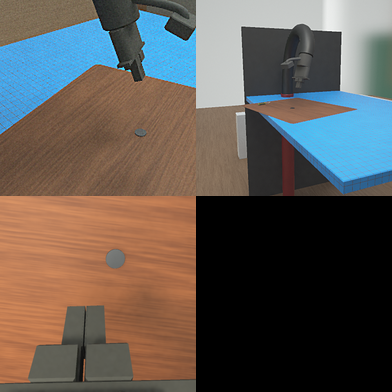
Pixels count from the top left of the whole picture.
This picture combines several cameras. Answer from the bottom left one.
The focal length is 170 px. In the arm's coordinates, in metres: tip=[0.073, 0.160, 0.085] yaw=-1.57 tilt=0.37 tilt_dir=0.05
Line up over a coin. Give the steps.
Coin: at (115, 258)
Spot straight below the gripper: (93, 271)
Offset right in the picture ≈ 0.027 m
Offset up in the picture ≈ 0.017 m
Picture right, in the arm's axes = (cos(yaw), sin(yaw)) = (cos(-1.57), sin(-1.57)) = (0.001, -1.000)
Picture up, in the arm's axes = (-sin(yaw), cos(yaw)) = (1.000, 0.001)
Move = offset right × picture right + offset up × picture up = 0.027 × (0.001, -1.000) + 0.017 × (1.000, 0.001) = (0.017, -0.027) m
Goal = tip + move = (0.073, 0.160) + (0.017, -0.027) = (0.090, 0.133) m
Distance to move = √(0.017² + (-0.027)²) = 0.032 m
Lined up already (within 0.02 m)? 0.032 ≥ 0.02, so no
